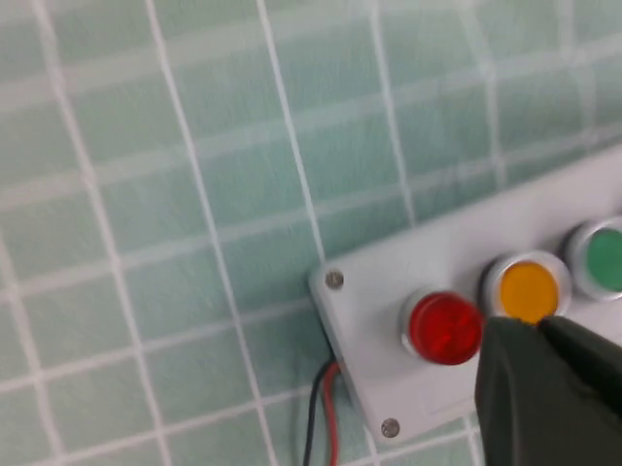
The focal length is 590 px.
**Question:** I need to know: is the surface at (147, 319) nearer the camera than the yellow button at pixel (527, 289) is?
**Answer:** No.

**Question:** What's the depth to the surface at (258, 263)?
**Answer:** About 28.0 cm.

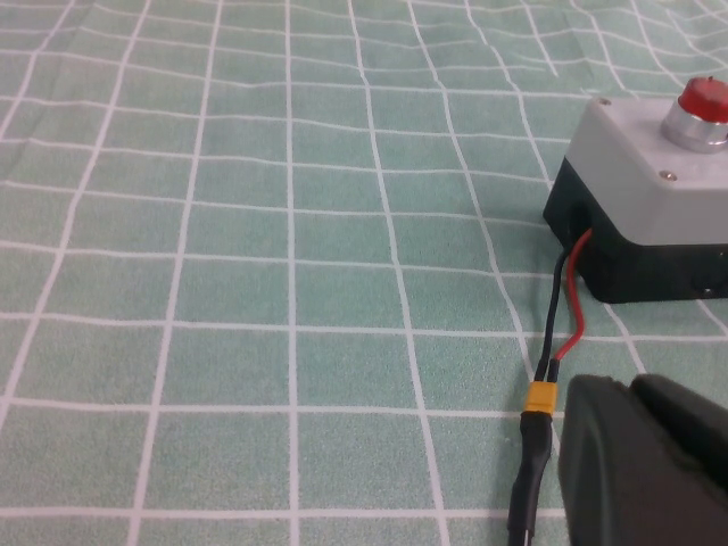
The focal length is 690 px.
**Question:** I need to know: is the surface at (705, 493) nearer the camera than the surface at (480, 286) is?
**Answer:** Yes.

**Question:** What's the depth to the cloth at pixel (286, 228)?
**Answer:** About 32.4 cm.

